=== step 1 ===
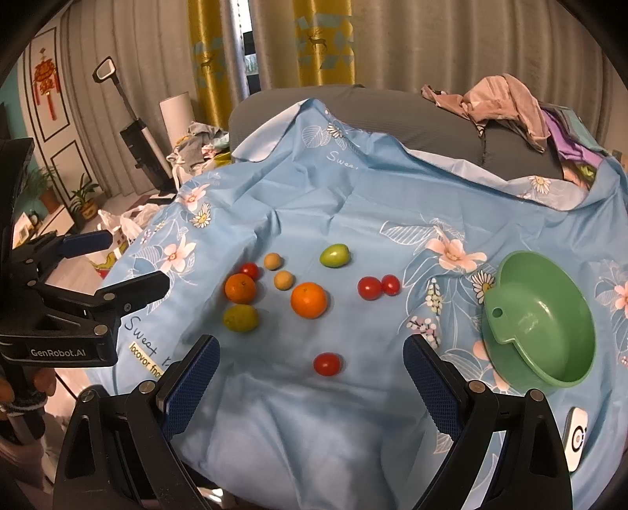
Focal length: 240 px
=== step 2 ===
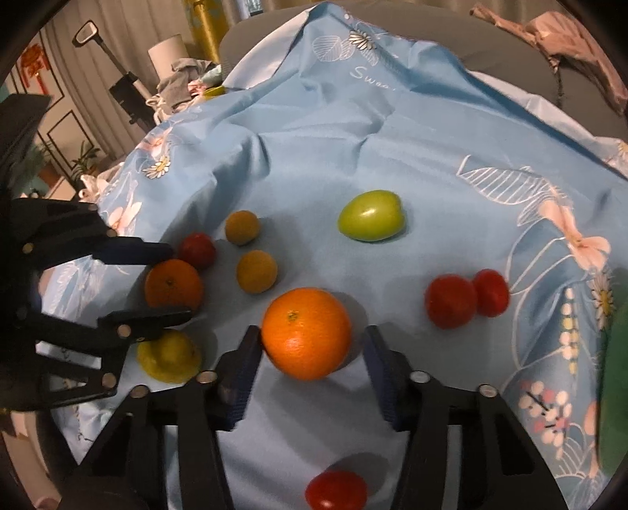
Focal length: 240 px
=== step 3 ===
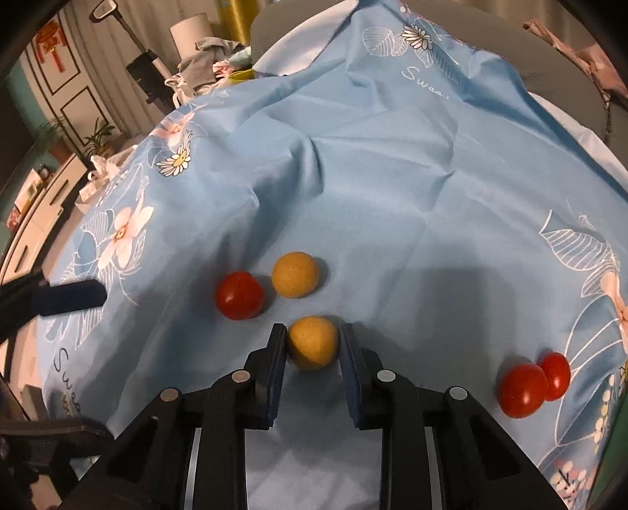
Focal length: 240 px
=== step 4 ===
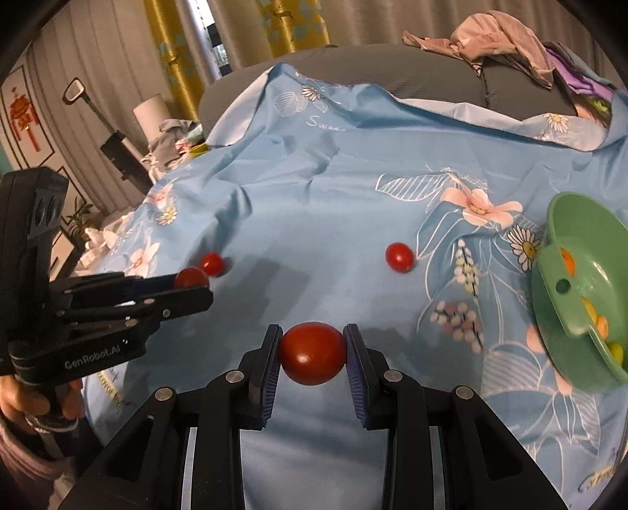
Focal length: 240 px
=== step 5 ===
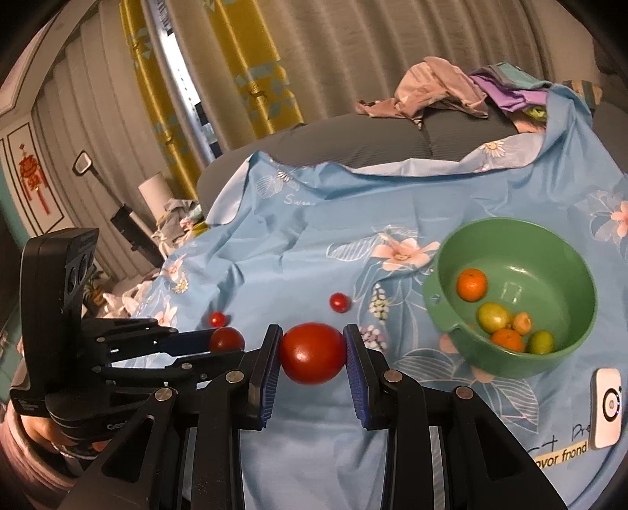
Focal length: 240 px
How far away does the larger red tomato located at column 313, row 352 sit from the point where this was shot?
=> 99 mm.
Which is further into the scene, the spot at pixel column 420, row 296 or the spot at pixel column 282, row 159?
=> The spot at pixel column 282, row 159.
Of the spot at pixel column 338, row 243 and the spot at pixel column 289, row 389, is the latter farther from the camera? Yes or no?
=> No.
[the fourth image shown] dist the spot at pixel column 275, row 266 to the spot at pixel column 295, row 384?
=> 126 mm.
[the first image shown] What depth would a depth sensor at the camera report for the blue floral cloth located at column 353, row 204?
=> 447 mm.
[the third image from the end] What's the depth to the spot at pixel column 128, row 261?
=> 172 mm.
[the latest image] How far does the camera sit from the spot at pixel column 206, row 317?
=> 367 mm.
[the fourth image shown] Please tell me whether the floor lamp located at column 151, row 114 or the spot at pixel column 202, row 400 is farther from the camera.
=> The floor lamp located at column 151, row 114.
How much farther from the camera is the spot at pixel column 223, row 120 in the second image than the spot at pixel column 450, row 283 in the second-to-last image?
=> 116 mm.
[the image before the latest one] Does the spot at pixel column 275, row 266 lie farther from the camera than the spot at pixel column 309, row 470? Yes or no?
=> Yes.
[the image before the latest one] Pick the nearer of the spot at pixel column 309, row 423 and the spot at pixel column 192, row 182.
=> The spot at pixel column 309, row 423.
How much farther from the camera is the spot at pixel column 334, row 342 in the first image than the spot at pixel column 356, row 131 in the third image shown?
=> 98 mm.
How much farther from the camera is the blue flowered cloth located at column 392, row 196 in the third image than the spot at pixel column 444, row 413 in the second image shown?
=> 103 mm.
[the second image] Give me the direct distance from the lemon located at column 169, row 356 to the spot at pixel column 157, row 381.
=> 43 mm.
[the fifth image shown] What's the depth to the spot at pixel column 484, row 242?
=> 259 mm.
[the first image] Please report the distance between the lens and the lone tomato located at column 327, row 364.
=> 239 mm.
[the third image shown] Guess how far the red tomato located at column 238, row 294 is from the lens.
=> 124 mm.
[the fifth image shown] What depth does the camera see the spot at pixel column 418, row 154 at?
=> 529 mm.
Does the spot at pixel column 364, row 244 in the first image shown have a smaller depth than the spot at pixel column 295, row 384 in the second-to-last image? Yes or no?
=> No.
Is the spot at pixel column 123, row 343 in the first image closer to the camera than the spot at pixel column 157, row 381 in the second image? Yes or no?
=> No.
